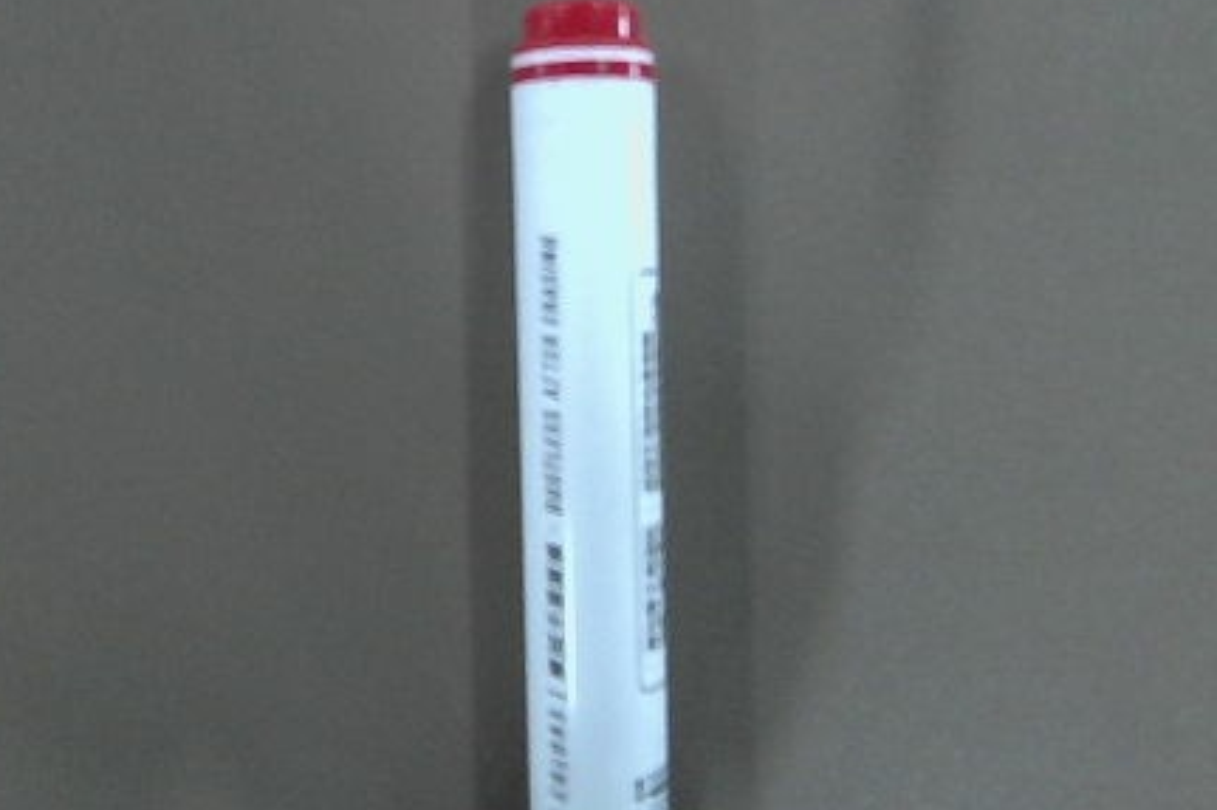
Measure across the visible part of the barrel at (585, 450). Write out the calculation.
Actual span ≈ 1.5 cm
Endpoints: (520, 451), (662, 449)
Apparent span = sqrt((662 - 520)^2 + (451 - 449)^2) = 142 px
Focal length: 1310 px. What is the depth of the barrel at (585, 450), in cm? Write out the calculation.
Depth = focal length * actual span / apparent span = 1310 * 1.5 / 142 = 13.8 cm
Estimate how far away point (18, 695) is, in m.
0.15
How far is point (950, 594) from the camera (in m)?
0.15
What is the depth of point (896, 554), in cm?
15.2
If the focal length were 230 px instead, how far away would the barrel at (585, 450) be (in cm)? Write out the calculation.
Depth = focal length * actual span / apparent span = 230 * 1.5 / 142 = 2.4 cm
